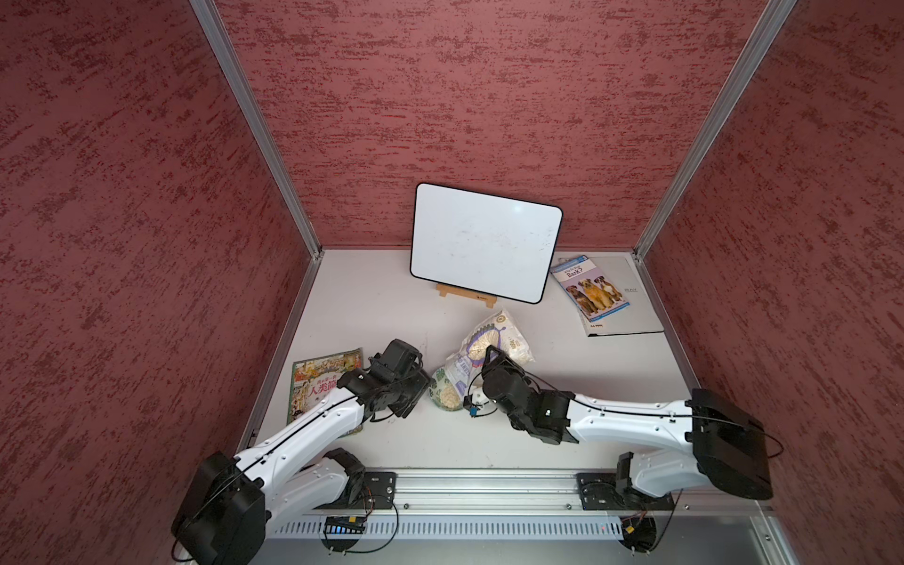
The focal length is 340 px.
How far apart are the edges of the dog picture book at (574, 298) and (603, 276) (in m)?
0.134
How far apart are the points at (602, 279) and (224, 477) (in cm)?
105.2
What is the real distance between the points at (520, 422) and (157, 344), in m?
0.682
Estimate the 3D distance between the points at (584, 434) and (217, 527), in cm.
51.4
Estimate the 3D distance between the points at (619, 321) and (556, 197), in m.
0.435
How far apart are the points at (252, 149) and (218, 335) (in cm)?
49.2
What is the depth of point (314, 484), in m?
0.565
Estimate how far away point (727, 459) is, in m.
0.417
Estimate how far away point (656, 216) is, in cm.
113.2
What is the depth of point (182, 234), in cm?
67.8
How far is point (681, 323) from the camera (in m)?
1.053
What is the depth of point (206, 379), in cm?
74.6
